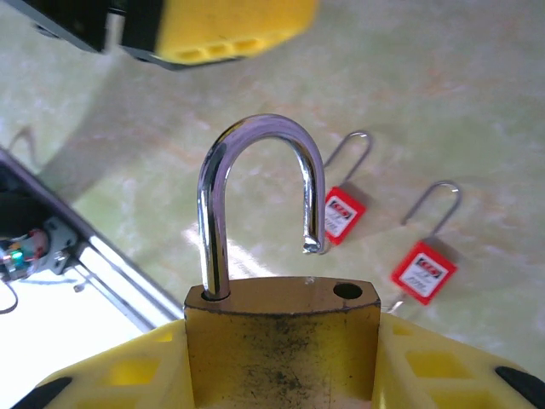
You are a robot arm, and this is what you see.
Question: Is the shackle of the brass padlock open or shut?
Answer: The shackle of the brass padlock is open.

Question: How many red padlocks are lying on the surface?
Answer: Two

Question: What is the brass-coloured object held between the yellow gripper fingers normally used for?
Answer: Locking things securely

Question: distance camera point (520, 122)
Measure in cm. Digits only.
Answer: 28.9

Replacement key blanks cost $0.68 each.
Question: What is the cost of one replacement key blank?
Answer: One replacement key blank costs $0.68.

Question: is the spot seen at (443, 102) behind point (203, 100) depth-wise
Answer: no

